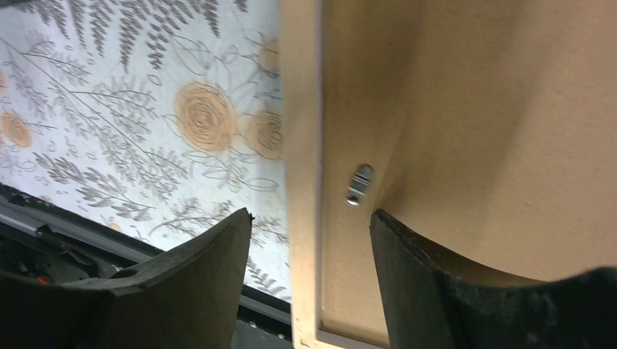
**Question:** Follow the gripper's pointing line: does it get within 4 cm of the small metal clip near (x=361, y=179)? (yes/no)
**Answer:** Yes

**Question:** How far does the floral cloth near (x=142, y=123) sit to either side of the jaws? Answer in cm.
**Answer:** Left: 10.3 cm

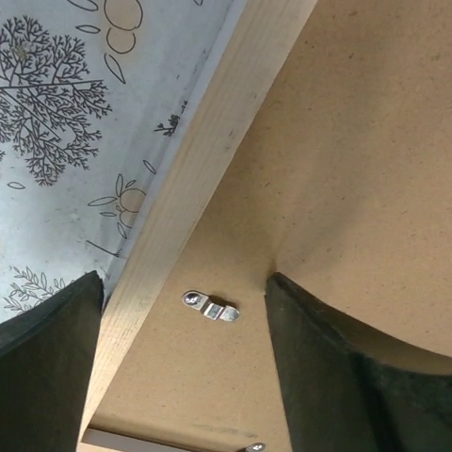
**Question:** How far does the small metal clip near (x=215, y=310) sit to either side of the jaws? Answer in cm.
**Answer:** Right: 1.3 cm

